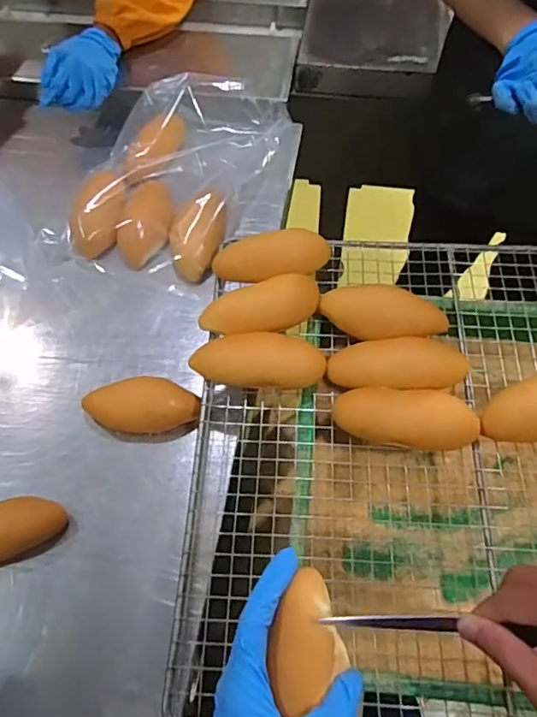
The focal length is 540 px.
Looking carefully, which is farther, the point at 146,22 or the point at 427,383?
the point at 146,22

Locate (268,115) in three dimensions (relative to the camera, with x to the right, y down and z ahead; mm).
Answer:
(1, -386, 861)

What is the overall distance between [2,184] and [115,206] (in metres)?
0.217

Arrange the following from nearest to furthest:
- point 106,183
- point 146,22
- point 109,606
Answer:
point 109,606, point 106,183, point 146,22

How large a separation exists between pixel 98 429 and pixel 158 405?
0.085 metres

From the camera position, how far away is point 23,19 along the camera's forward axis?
1044mm

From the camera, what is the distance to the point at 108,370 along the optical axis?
0.688 m

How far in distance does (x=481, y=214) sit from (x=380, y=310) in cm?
46.4

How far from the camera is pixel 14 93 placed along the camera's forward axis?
3.303ft

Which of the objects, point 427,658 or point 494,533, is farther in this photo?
point 494,533

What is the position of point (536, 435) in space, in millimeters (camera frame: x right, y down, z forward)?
(270, 78, 548)

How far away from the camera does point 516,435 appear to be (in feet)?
1.801

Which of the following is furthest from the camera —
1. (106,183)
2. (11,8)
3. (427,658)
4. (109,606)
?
(11,8)

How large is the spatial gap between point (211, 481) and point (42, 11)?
1.031 metres

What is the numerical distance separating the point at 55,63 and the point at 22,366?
1.574 feet

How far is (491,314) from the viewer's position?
2.118ft

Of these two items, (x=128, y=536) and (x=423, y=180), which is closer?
(x=128, y=536)

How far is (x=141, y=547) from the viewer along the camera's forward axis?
0.579 metres

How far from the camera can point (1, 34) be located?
1024 mm

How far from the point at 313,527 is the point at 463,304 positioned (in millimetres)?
319

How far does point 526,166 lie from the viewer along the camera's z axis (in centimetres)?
88.5

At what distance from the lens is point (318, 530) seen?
59.6cm

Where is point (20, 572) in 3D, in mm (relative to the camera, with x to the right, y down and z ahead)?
(-258, 223, 566)
